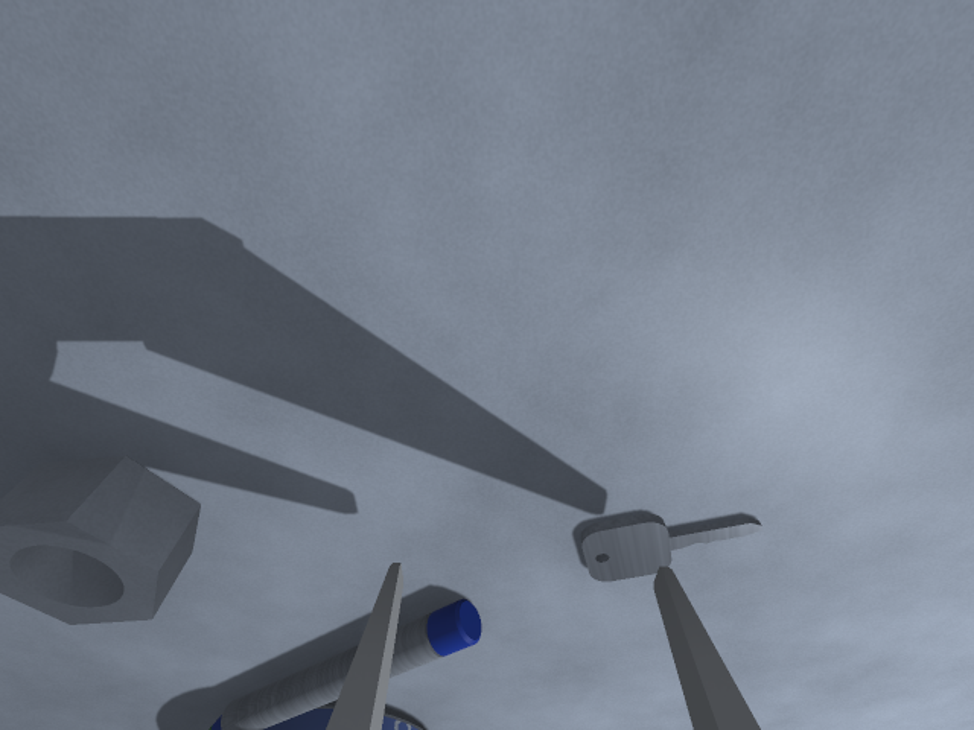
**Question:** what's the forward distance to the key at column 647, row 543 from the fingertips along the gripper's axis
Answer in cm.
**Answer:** 1.3 cm

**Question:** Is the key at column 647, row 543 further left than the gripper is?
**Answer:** no

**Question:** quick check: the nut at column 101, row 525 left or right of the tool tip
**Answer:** left

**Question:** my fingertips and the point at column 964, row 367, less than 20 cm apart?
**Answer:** yes

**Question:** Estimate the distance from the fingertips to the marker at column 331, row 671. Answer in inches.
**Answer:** 3.6 in

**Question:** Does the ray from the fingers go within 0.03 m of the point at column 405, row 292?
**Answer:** no

